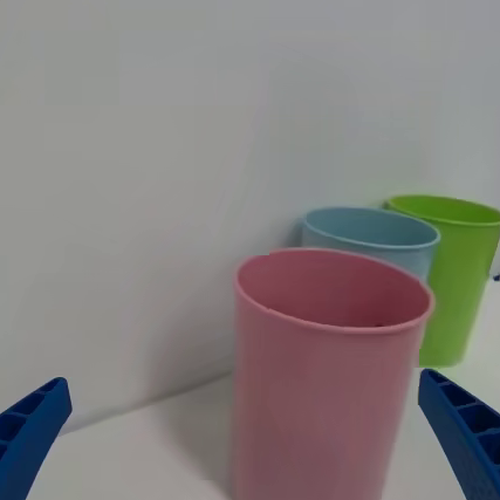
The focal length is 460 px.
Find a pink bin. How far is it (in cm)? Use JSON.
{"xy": [320, 409], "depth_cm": 33.8}
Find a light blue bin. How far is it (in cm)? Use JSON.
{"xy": [362, 231], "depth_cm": 64.0}
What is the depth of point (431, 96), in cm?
68.8
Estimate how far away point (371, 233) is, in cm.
63.6
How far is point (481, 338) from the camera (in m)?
0.75
